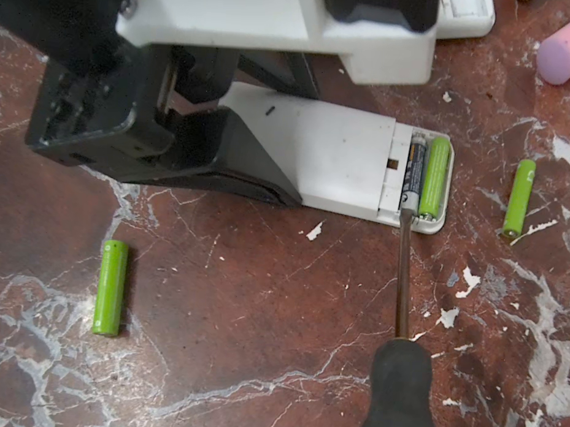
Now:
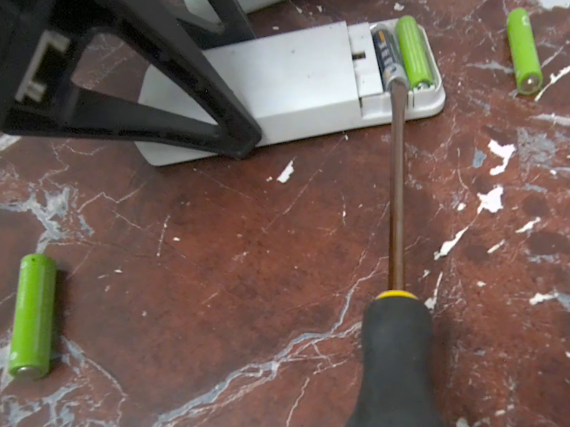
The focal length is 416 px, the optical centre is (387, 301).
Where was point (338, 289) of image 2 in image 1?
[326, 346]
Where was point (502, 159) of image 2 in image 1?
[468, 287]
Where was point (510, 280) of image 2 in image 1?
[436, 382]
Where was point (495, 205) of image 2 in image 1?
[449, 322]
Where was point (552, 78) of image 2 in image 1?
[530, 230]
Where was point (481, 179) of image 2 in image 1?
[448, 297]
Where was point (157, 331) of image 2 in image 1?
[197, 331]
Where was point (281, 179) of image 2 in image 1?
[310, 237]
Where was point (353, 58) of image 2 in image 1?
[387, 166]
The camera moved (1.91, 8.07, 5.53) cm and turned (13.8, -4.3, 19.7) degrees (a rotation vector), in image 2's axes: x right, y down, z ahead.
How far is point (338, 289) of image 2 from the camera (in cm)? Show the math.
Same point in image 1: (326, 346)
Lens distortion: small
Corrected for the turn = (326, 346) rotated by (-13.8, 4.3, -19.7) degrees = (392, 464)
Parallax in y = 464 - 289 = 175 px
Pixels from centre = 464 - 301 = 163 px
Depth = (focal length * move down - pixels from centre * move ahead) / parallax = (416 * 8.07 - 163 * 5.53) / 175 = (3357.12 - 901.39) / 175 = 2455.73 / 175 = 14.0 cm
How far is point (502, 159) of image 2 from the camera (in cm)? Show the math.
Same point in image 1: (468, 287)
Lens distortion: small, but non-square pixels can throw off triangulation
Depth by eye ~ 16.4 cm
